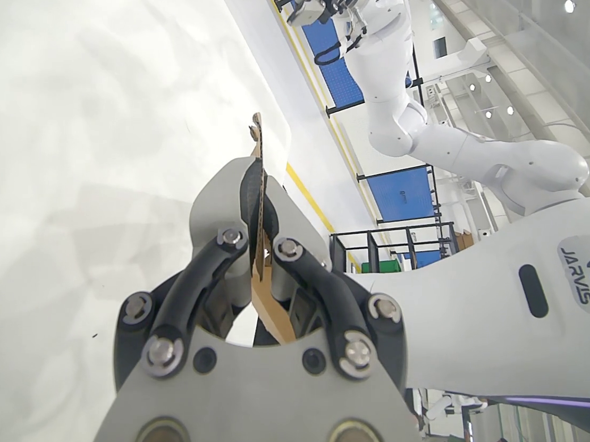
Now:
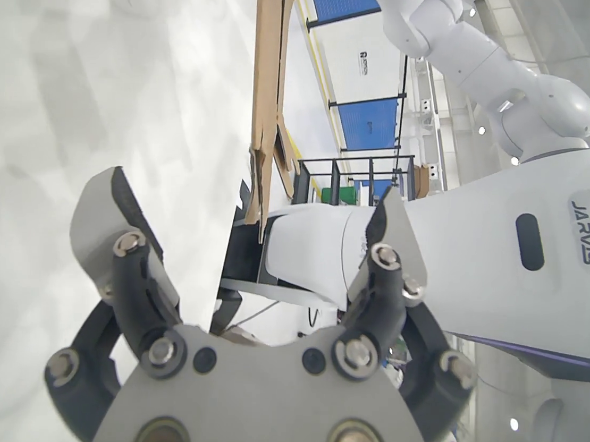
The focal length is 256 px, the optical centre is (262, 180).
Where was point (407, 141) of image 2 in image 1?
[450, 207]
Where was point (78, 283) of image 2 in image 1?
hidden
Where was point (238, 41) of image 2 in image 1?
[261, 141]
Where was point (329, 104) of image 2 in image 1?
[358, 178]
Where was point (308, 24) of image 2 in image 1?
[328, 110]
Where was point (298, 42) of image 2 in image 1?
[320, 126]
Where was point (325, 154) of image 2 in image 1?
[359, 227]
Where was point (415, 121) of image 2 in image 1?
[455, 187]
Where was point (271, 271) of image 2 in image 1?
hidden
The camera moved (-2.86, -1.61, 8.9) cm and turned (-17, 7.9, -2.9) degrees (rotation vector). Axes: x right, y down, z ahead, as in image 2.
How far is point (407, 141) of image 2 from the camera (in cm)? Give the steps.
Same point in image 1: (450, 207)
Lens distortion: small
Corrected for the turn = (450, 207) rotated by (17, -7.9, 2.9) degrees = (402, 139)
Shift in x = 402 − 407 = -5 px, too small to triangulate
Estimated depth ≈ 455.0 cm
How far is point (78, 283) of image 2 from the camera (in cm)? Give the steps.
Same point in image 1: hidden, so can't triangulate
Estimated depth ≈ 19.7 cm
